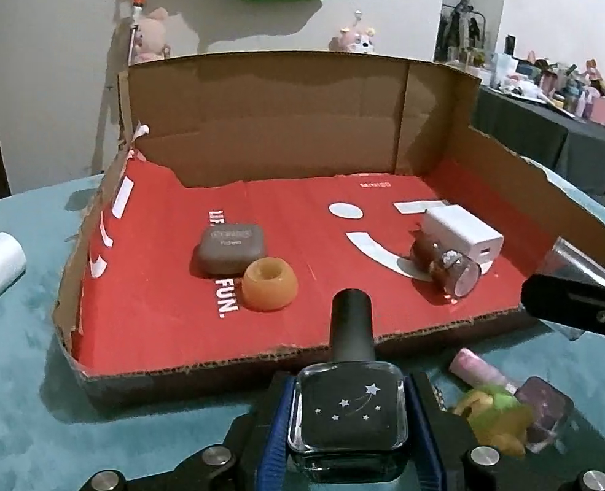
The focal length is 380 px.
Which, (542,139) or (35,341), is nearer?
(35,341)

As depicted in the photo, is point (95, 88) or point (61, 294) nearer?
point (61, 294)

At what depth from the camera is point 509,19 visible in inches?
49.52

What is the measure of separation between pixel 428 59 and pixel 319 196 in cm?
129.1

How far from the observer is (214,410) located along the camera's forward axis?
0.577 ft

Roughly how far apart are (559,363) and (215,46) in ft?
4.444

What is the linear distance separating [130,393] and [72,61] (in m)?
1.415

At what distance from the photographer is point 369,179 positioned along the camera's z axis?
1.372ft

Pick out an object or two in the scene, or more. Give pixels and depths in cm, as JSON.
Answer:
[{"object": "dark nail polish bottle", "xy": [348, 423], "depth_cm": 9.7}, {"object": "brown jar", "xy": [443, 267], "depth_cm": 24.8}, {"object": "grey case", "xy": [228, 250], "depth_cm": 26.1}, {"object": "white charger", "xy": [464, 234], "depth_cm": 28.2}, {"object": "cardboard box", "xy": [290, 141], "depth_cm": 38.9}]

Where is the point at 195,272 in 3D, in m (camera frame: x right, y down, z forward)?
(-0.078, 0.018, 0.267)

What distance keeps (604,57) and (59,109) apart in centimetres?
258.4

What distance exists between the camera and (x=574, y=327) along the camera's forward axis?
11.8 centimetres

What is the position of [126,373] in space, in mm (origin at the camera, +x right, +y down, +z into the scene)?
(-79, 54, 149)

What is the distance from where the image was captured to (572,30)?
51.01 inches

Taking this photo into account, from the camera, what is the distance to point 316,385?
0.109m

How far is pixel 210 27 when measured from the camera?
1.146m

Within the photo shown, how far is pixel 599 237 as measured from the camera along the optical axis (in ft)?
0.751

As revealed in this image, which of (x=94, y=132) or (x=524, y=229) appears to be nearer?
(x=524, y=229)
